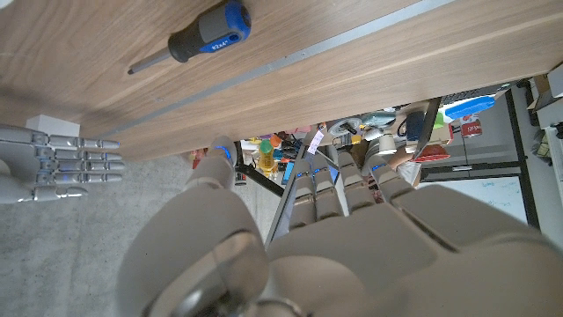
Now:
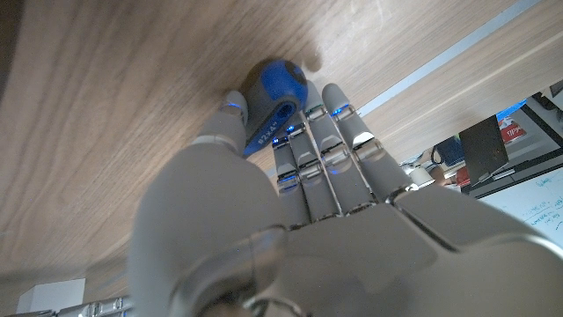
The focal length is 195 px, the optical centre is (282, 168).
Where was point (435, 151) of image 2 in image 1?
[404, 124]
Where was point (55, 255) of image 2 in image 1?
[59, 92]
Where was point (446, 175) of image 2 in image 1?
[407, 149]
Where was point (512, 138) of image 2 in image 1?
[469, 134]
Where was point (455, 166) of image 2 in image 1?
[415, 143]
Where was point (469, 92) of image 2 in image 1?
[398, 68]
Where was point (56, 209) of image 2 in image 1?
[66, 50]
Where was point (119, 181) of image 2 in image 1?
[113, 44]
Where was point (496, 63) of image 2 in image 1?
[415, 50]
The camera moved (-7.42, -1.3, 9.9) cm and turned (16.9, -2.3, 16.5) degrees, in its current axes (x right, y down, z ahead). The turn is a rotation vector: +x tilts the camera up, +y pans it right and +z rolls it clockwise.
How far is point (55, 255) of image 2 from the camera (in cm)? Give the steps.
Match in image 1: (59, 92)
Lens distortion: small, but non-square pixels can throw off triangulation
Estimated depth ≈ 26.6 cm
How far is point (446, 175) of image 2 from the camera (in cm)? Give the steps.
Match in image 1: (407, 149)
Lens distortion: small
With the camera's turn undone = (407, 149) rotated by (-16.9, 2.3, -16.5) degrees = (414, 170)
Disparity in x = 414 − 446 = -32 px
Pixels from centre = 414 − 282 = 132 px
Depth = (focal length × move right − pixels from centre × move ahead) / disparity = (195 × (-7.42) − 132 × 9.9) / (-32) = (-1446.9 − 1306.8) / (-32) = -2753.7 / (-32) = 86.1 cm
